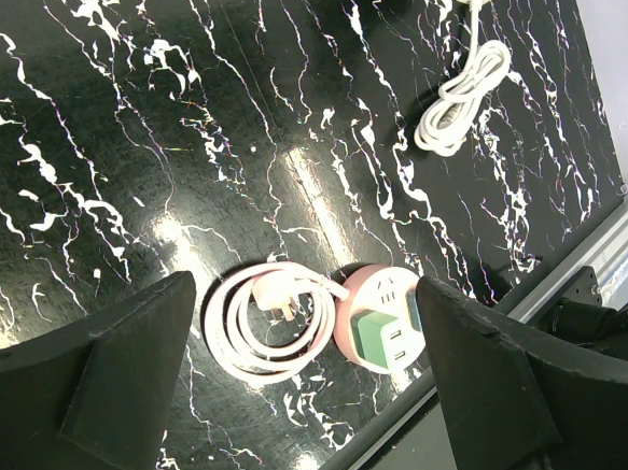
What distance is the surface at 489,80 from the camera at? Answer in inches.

17.9 in.

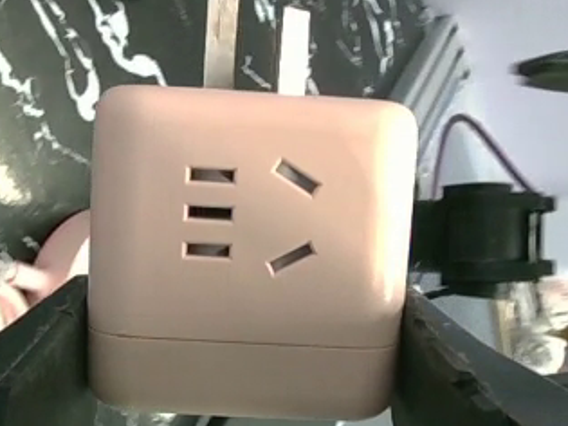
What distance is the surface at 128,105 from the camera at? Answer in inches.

4.5 in.

